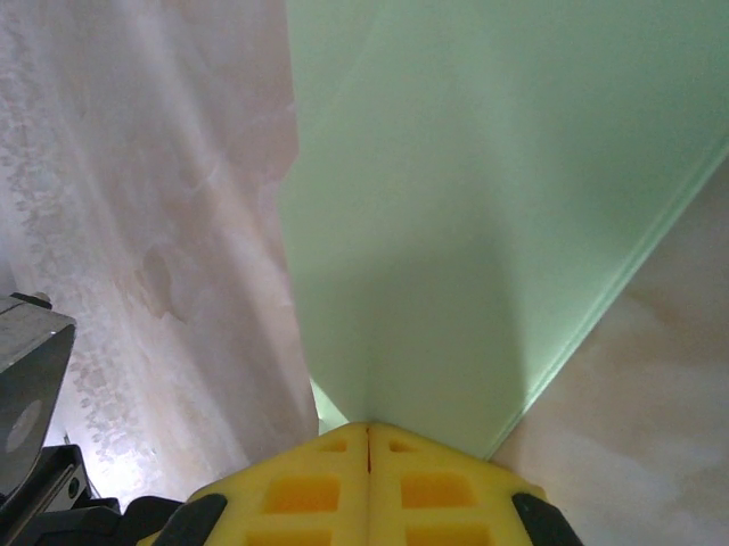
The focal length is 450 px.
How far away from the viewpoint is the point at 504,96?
0.182 ft

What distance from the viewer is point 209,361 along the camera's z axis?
0.151 metres

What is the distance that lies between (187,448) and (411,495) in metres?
0.160

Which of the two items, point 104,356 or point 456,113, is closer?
point 456,113

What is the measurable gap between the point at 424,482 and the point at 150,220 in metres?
0.129

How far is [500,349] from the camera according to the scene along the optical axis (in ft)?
0.218

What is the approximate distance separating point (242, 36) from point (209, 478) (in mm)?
172

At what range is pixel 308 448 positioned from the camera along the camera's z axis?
7.8 centimetres

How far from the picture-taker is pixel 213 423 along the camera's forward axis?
0.543 feet

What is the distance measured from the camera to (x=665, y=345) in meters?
0.050

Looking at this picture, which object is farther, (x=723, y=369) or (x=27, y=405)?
(x=27, y=405)

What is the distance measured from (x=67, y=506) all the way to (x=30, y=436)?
0.053 metres

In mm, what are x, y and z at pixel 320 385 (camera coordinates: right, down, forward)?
(-10, 25, 104)

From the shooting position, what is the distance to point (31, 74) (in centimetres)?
22.0

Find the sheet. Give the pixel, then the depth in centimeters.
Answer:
(456, 205), 6.6 centimeters

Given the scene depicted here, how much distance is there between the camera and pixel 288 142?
0.088 meters

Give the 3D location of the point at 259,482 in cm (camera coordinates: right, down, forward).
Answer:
(-1.6, 3.1, 6.7)

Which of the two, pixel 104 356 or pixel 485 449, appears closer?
pixel 485 449
